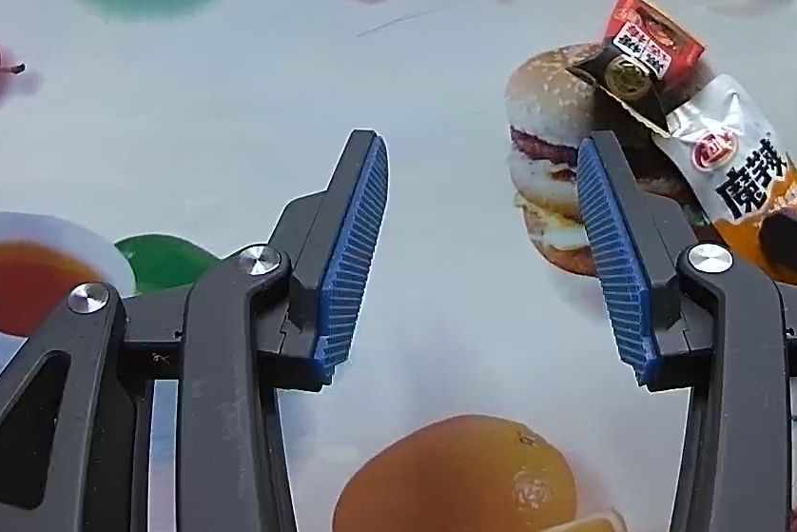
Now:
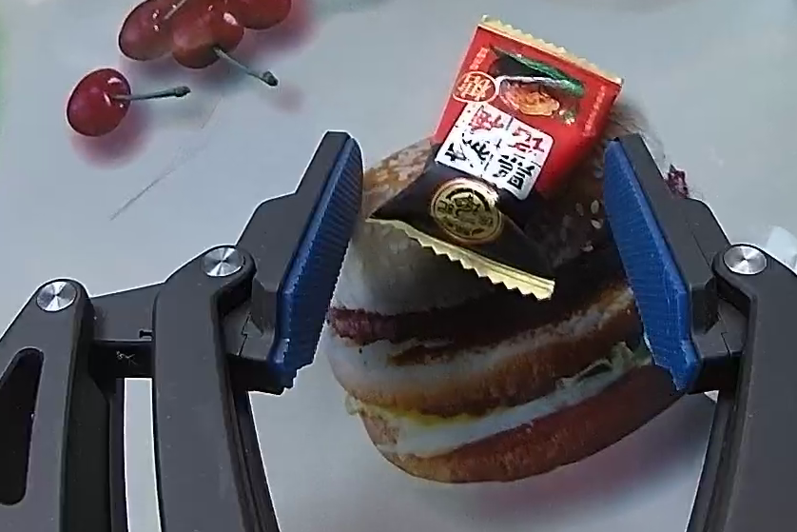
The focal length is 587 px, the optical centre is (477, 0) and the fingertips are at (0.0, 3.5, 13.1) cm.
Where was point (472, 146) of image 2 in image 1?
[632, 43]
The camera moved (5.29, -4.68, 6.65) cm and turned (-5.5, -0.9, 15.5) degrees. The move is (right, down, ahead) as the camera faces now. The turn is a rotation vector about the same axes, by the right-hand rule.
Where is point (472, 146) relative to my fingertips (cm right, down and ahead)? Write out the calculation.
Match in image 1: (632, 43)
Lens distortion: small
Without the rotation = (632, 43) rotated by (5.5, 0.9, -15.5) degrees = (640, -57)
Shift in y = -57 - 146 = -203 px
Pixels from centre = -57 - 0 = -57 px
Depth = (focal length × move down - pixels from centre × move ahead) / shift = (587 × (-4.68) - (-57) × 6.65) / (-203) = (-2747.16 - (-379.05)) / (-203) = -2368.11 / (-203) = 11.7 cm
Right of the camera = (x - centre x) × depth / focal length = (472 - 477) × 11.7 / 587 = -0.1 cm
Down from the camera = (y - centre y) × depth / focal length = (146 - 0) × 11.7 / 587 = 2.9 cm
From the fingertips = (right, down, depth) - fingertips = (-0.1, 2.9, 11.7) - (0.0, 3.5, 13.1) = (-0.1, -0.6, -1.4) cm
Would the fingertips close on that exact spot? yes
